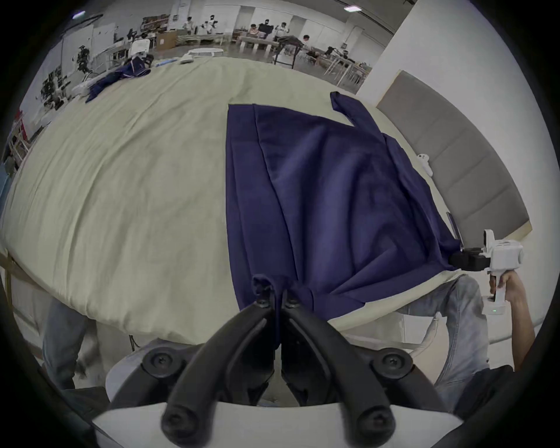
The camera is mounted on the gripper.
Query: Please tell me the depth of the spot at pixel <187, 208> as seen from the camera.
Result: Maybe 178 millimetres.
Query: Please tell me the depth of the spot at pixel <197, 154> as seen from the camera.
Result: Maybe 212 millimetres.
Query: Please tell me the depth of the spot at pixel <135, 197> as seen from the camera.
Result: Maybe 159 millimetres.
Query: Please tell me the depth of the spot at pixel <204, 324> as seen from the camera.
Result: Maybe 136 millimetres.
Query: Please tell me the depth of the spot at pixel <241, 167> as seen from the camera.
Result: Maybe 215 millimetres.
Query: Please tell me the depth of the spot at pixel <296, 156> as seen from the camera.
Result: Maybe 229 millimetres.
